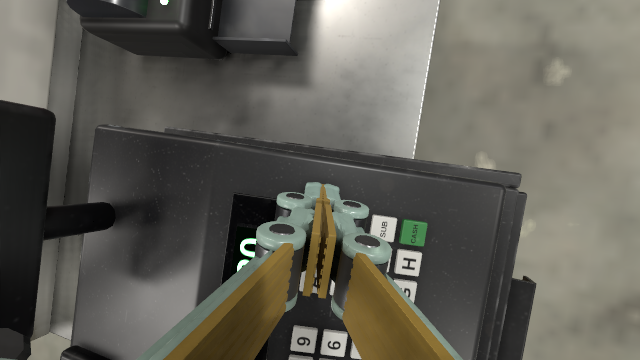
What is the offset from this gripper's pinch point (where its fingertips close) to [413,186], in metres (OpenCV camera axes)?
(0.073, -0.018, 0.027)

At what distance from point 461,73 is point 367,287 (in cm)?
124.6

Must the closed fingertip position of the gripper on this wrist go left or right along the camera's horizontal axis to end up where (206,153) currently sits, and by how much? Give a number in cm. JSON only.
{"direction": "left", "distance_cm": 8.7}

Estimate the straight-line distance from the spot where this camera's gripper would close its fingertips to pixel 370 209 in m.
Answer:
0.048

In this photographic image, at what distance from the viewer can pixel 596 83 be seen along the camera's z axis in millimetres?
1015

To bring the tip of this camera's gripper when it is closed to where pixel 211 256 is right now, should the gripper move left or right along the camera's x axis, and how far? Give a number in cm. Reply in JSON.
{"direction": "left", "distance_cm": 8.4}

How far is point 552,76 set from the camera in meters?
1.050

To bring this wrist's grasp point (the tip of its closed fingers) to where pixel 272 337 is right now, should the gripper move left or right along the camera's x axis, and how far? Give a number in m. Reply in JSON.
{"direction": "left", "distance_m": 0.037}

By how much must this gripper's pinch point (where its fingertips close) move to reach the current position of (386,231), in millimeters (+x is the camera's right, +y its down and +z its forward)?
(52, 17, 24)

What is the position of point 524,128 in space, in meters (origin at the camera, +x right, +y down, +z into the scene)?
(0.761, -0.192, 1.074)

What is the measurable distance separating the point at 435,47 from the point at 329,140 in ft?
3.278

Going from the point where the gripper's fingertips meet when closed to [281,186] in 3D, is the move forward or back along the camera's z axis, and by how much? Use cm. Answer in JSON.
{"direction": "forward", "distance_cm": 2.3}

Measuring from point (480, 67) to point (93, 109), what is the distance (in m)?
1.224

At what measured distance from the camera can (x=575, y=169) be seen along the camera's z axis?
1.033 meters

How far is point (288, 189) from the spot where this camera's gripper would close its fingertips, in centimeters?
3.7

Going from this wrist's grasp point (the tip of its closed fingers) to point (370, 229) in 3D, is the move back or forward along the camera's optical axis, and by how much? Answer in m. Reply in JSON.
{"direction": "forward", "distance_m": 0.026}

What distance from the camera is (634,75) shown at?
98.6 cm

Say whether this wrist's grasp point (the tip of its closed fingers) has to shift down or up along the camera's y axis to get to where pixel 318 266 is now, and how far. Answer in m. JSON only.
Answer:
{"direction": "down", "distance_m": 0.021}

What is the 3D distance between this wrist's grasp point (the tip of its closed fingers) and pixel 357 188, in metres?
0.042

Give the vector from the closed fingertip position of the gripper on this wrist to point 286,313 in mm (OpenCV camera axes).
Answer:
(-26, 82, 28)
